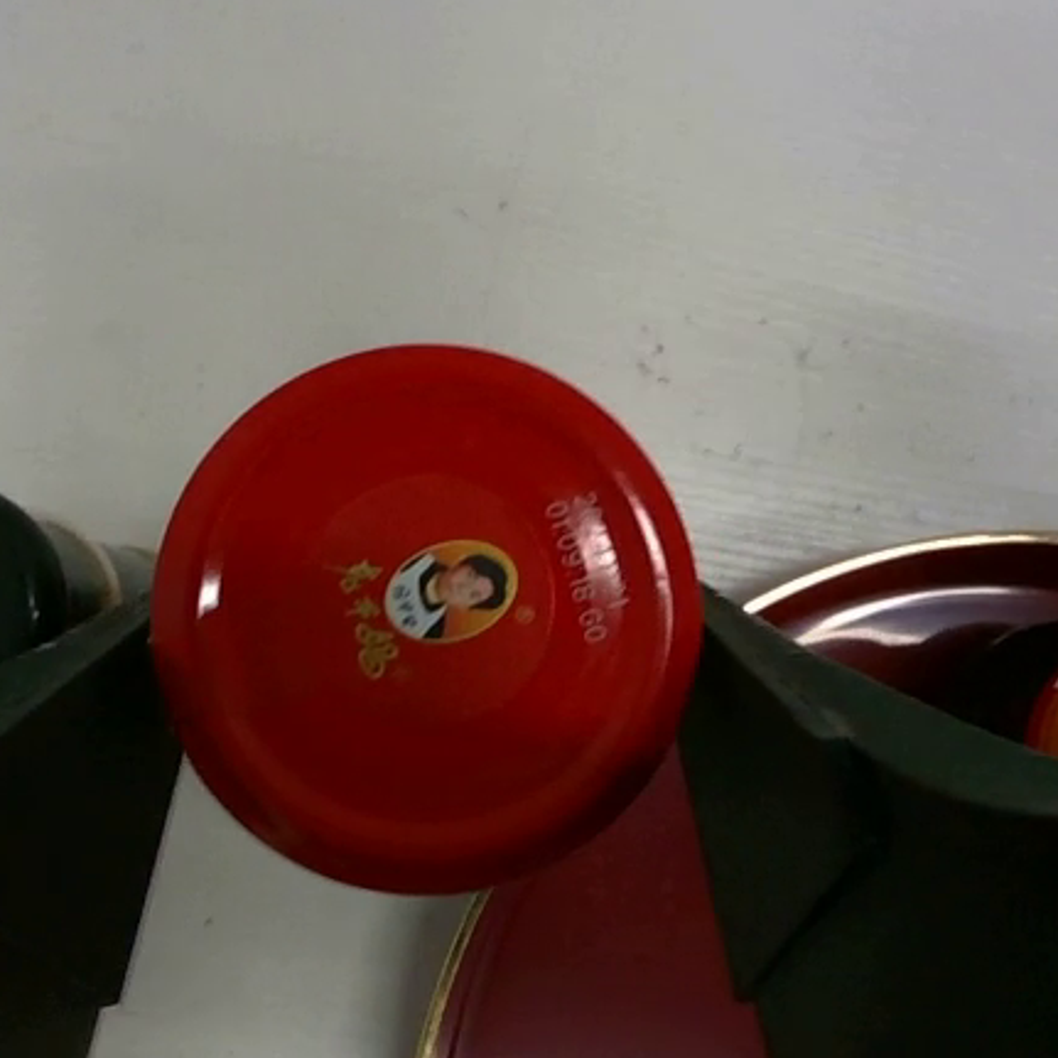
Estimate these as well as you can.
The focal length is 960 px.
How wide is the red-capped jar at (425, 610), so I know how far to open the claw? roughly 64 mm
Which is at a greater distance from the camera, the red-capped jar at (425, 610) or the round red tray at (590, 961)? The round red tray sits farther back.
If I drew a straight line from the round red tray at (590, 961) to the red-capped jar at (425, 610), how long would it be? It's about 160 mm.
